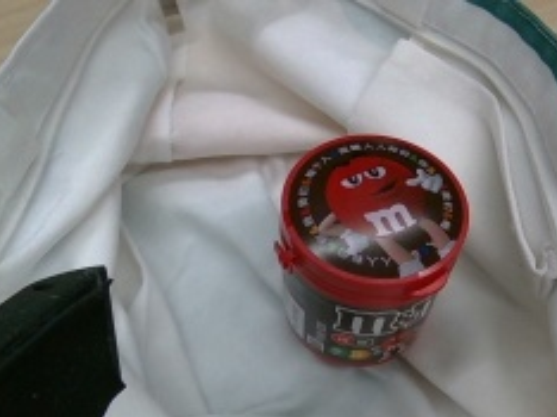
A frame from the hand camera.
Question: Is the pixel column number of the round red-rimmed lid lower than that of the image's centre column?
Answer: no

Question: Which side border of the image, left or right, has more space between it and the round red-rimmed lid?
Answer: left

